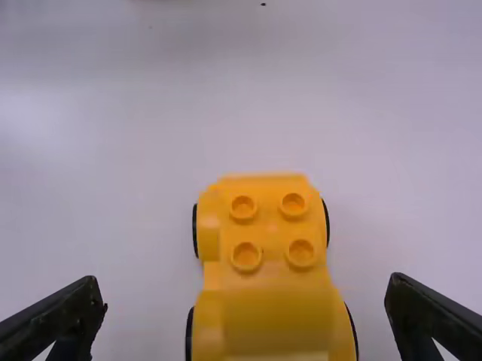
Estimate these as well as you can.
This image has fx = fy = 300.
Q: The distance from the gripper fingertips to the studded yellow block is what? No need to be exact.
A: 11 mm.
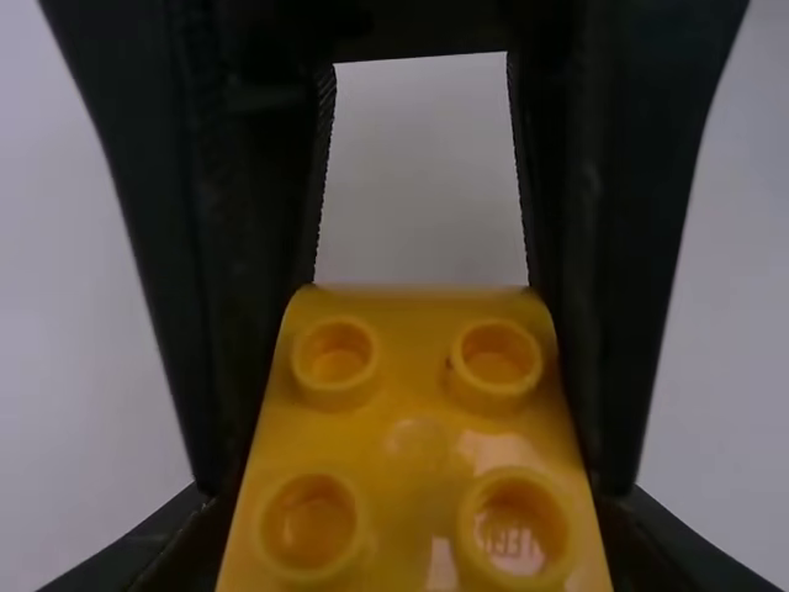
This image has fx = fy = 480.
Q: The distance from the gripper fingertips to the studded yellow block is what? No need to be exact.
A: 42 mm.
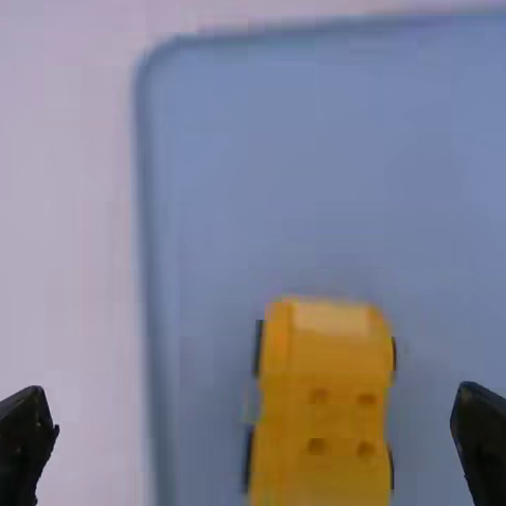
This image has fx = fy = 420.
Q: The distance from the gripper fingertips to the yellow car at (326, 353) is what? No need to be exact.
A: 69 mm.
